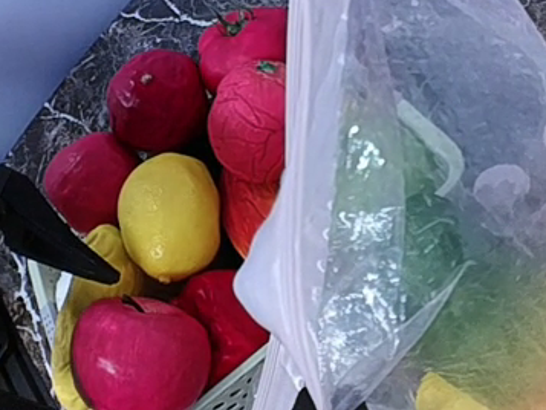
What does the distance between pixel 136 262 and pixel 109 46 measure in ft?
1.407

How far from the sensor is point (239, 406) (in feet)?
1.036

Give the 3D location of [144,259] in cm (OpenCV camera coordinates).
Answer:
(-7.6, 3.3, 30.3)

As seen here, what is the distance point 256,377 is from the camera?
29.2cm

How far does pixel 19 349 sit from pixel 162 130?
1.061ft

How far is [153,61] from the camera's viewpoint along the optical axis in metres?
0.330

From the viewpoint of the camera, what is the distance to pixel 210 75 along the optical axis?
33.5 cm

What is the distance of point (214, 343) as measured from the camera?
285 mm

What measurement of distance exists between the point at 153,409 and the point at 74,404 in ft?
0.278

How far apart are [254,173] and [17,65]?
1.712 ft

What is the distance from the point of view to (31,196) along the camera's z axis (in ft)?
0.827

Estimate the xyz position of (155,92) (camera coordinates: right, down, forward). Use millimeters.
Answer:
(-77, -71, 327)

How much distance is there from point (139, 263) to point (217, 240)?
0.049 meters

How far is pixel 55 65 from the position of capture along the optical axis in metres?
0.686

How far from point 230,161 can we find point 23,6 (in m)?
0.504

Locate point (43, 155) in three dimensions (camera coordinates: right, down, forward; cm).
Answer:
(-28.9, -5.6, 61.5)

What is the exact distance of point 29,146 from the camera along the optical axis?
639 millimetres

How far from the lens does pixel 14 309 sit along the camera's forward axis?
1.719ft
